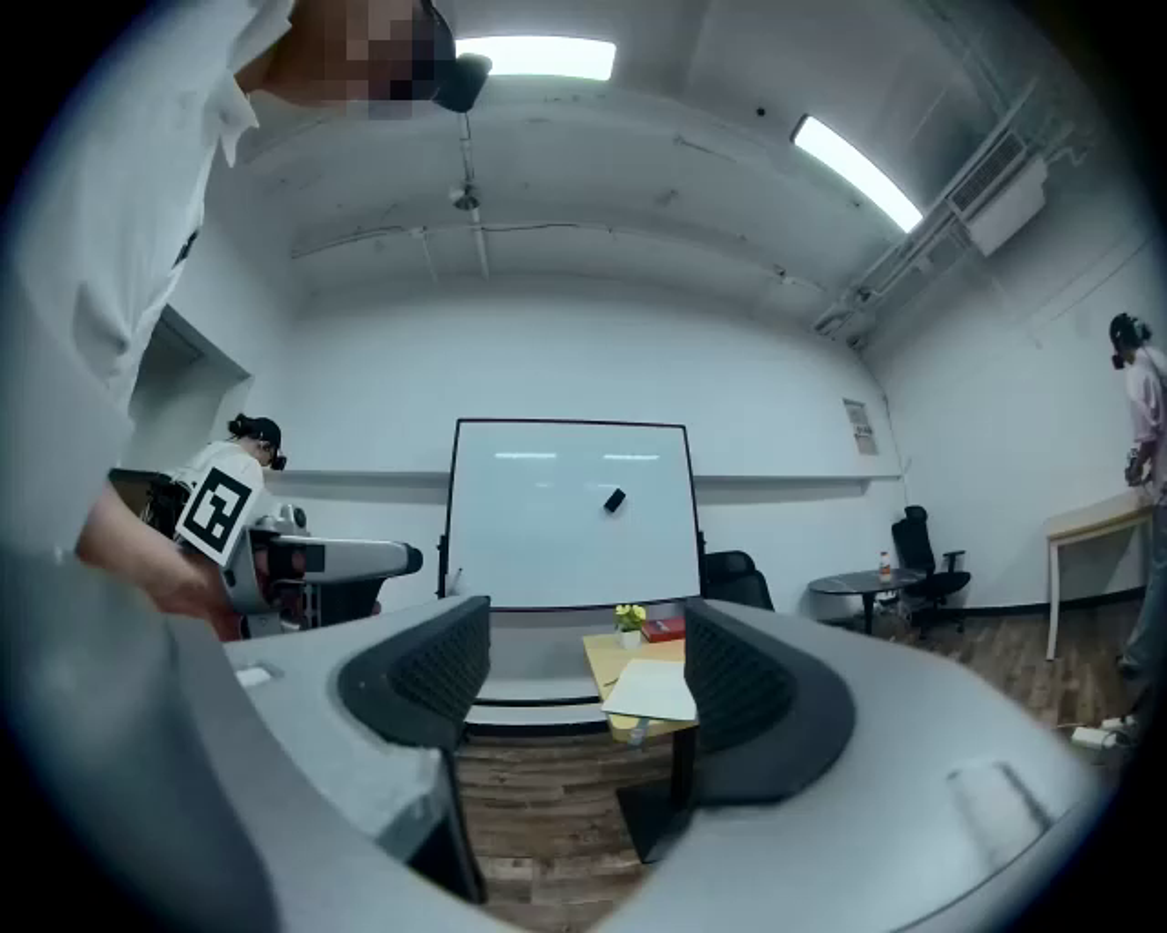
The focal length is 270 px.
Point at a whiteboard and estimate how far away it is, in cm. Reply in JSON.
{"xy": [533, 540], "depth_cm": 121.9}
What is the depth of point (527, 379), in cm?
165.9
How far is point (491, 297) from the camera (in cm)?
183.9
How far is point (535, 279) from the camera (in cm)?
194.2
